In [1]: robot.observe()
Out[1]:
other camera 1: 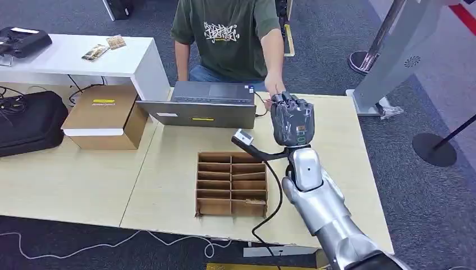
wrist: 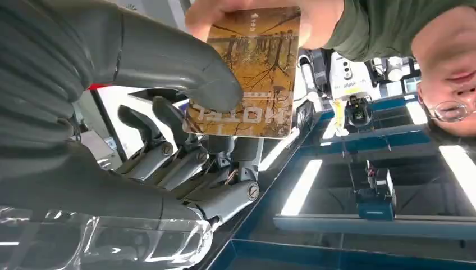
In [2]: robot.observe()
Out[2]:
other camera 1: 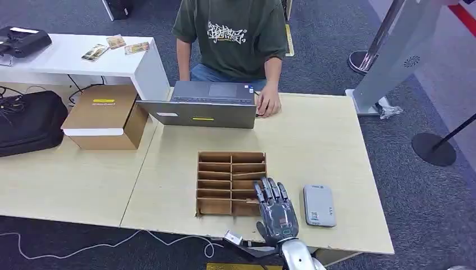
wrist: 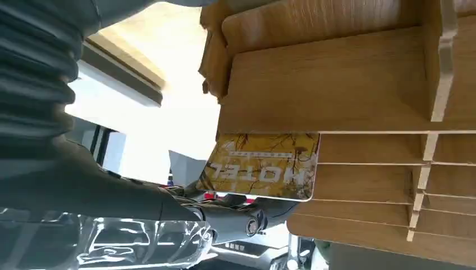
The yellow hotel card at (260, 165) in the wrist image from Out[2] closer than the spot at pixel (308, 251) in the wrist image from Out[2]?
Yes
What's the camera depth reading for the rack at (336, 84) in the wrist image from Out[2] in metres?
0.11m
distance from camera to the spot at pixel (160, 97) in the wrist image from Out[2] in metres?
0.28m
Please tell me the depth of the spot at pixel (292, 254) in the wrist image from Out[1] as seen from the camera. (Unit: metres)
2.19m
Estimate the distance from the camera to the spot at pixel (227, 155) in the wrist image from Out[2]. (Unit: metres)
0.12m
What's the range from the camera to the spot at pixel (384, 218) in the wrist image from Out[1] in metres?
2.02m
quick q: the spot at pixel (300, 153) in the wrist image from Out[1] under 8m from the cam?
Yes
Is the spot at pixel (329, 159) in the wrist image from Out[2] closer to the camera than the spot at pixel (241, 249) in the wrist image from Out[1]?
Yes
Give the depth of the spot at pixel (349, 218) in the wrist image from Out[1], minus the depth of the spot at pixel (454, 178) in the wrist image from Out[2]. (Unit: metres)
2.06m
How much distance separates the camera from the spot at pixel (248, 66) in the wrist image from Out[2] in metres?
0.14m
